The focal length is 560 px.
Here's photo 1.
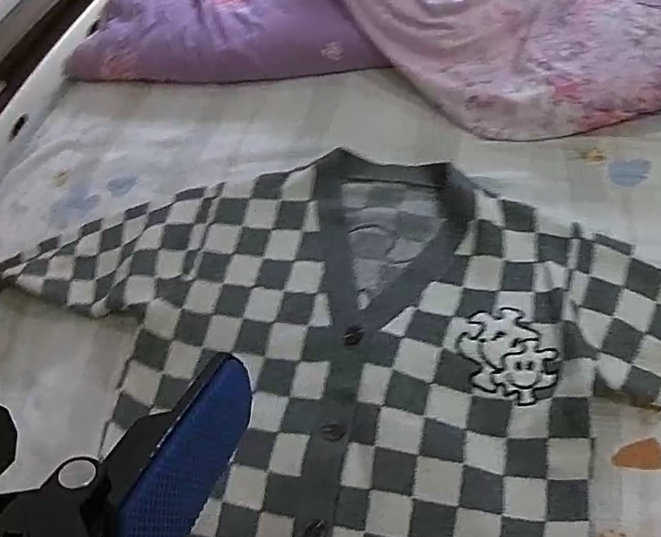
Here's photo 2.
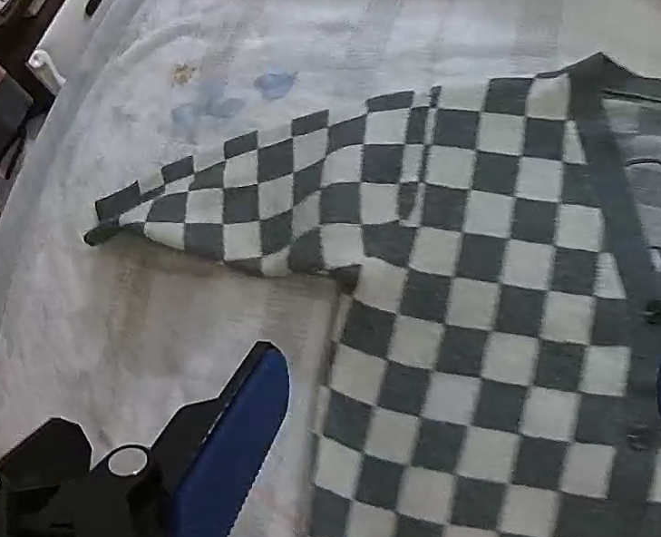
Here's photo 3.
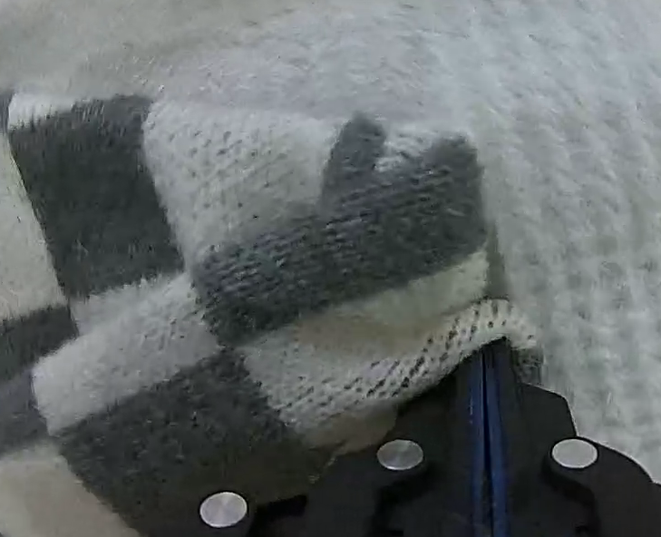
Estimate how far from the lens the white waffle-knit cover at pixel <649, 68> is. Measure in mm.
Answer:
92mm
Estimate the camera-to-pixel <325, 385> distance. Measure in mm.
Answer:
96mm
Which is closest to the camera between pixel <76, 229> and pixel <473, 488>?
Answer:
pixel <473, 488>
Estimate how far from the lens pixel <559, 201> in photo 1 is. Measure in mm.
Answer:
738mm
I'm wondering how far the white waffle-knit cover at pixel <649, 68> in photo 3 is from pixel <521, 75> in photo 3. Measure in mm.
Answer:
27mm
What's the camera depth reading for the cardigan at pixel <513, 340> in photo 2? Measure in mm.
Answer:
490mm
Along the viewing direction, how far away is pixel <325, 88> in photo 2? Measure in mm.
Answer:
665mm
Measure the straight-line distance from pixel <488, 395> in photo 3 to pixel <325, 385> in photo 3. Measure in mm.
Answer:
28mm
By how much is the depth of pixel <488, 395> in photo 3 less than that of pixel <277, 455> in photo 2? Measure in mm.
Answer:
441mm
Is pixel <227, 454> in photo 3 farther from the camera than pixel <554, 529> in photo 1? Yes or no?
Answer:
no
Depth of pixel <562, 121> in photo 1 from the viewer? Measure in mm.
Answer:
789mm
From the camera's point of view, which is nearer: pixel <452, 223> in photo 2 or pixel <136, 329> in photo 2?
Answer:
pixel <452, 223> in photo 2
